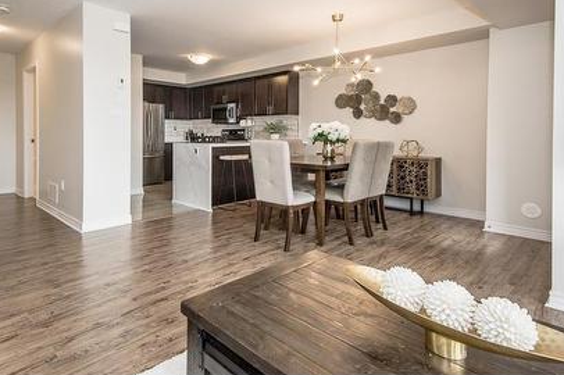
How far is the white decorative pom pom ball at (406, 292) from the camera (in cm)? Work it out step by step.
Edge pixels: (379, 287), (426, 287)
True size ≈ 12.4 cm
Size in pixels = 426 − 379 = 47 px
Focal length ≈ 340 px
Depth = focal length × true size ÷ size in pixels = 340 × 12.4 ÷ 47 = 89.7 cm
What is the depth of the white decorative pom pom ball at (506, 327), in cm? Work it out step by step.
Edge pixels: (473, 312), (538, 332)
True size ≈ 15.3 cm
Size in pixels = √((538 − 473)² + (332 − 312)²) = 68 px
Depth = focal length × true size ÷ size in pixels = 340 × 15.3 ÷ 68 = 76.5 cm
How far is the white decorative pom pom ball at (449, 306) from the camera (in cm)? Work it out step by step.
Edge pixels: (422, 304), (476, 304)
True size ≈ 13.1 cm
Size in pixels = 476 − 422 = 54 px
Depth = focal length × true size ÷ size in pixels = 340 × 13.1 ÷ 54 = 82.5 cm
